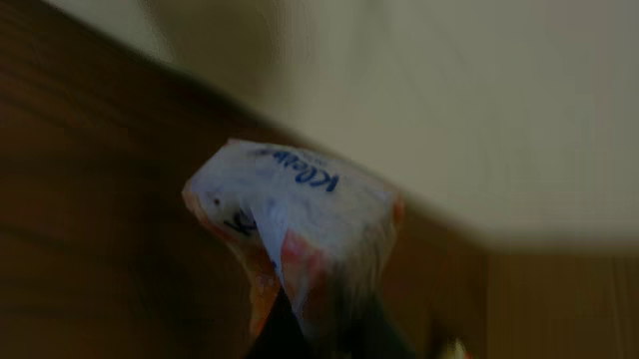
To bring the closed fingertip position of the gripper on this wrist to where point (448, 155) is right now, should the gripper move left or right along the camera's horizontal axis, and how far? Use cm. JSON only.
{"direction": "right", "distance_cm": 13.1}

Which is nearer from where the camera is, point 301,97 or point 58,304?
point 58,304

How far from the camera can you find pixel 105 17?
0.18m

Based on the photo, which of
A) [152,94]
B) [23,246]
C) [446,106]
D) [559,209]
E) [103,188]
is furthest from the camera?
[559,209]

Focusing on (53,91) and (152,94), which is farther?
(152,94)

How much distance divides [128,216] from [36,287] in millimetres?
52

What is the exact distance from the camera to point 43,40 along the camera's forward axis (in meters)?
0.17

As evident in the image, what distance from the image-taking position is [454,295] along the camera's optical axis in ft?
1.51

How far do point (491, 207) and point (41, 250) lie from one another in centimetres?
47.4

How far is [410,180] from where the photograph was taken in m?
0.38

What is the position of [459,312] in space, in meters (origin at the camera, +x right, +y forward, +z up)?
(0.208, 0.467, -0.196)

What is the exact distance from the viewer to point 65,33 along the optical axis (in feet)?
0.57

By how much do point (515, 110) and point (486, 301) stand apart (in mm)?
415

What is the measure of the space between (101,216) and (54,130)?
51mm

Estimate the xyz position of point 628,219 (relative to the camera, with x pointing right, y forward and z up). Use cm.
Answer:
(42.4, 43.7, -5.7)

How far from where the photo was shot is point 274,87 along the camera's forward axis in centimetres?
23.5

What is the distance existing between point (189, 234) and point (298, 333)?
16.9 cm

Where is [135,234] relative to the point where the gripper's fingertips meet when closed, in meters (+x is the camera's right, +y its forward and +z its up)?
(-0.106, 0.095, 0.001)

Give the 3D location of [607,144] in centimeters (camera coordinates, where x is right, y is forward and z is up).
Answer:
(24.2, 26.7, 2.8)

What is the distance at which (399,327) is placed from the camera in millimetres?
365

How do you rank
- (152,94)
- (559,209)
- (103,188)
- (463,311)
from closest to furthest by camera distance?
(103,188) → (152,94) → (559,209) → (463,311)

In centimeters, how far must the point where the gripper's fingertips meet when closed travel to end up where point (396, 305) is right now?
30.4

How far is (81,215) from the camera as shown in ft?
0.57

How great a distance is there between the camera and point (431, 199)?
16.61 inches

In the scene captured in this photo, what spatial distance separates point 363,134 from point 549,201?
282 millimetres

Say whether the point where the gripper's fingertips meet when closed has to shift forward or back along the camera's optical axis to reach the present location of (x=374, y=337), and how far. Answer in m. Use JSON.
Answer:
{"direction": "back", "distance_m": 0.036}

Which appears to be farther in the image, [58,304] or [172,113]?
[172,113]
